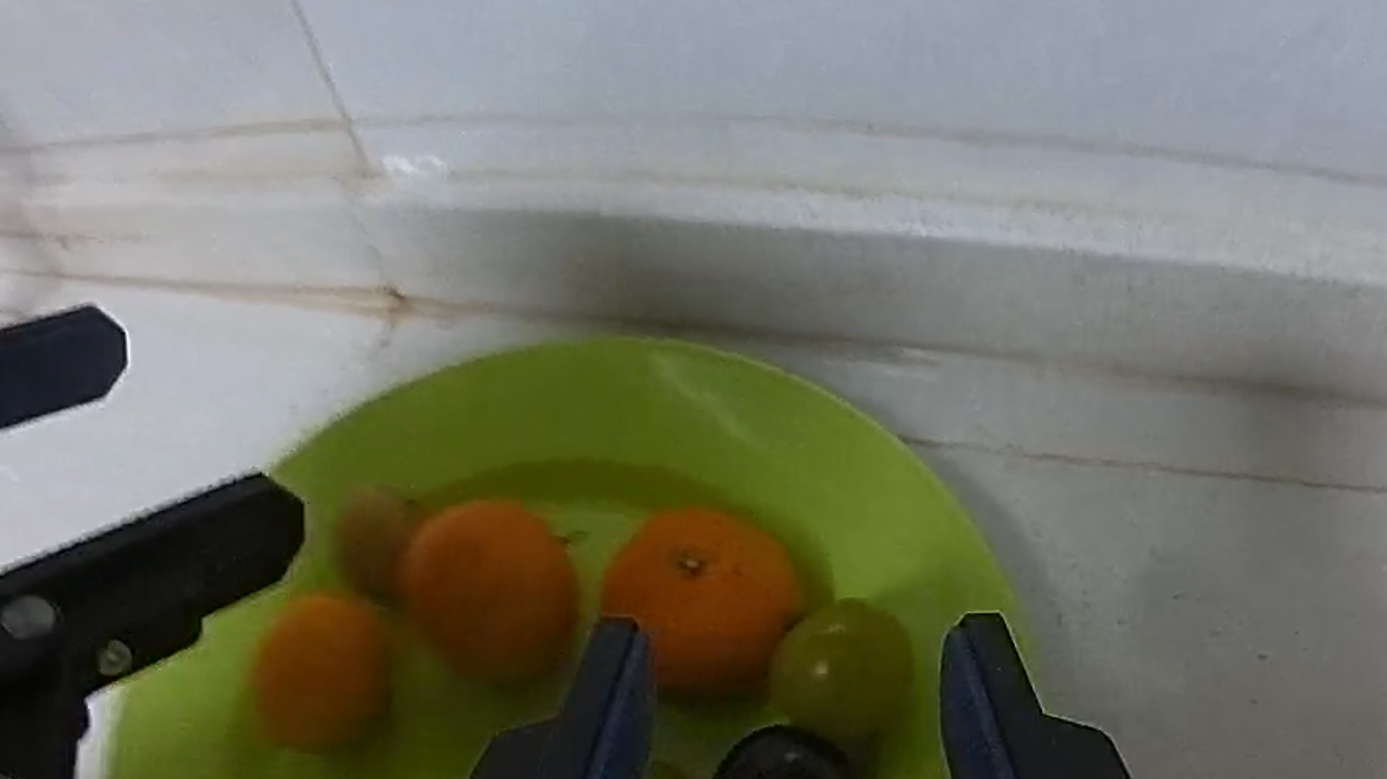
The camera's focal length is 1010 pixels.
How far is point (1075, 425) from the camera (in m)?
0.250
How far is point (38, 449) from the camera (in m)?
0.292
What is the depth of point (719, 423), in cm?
24.1
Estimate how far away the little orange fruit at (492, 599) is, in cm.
21.3
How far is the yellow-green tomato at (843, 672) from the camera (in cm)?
18.9
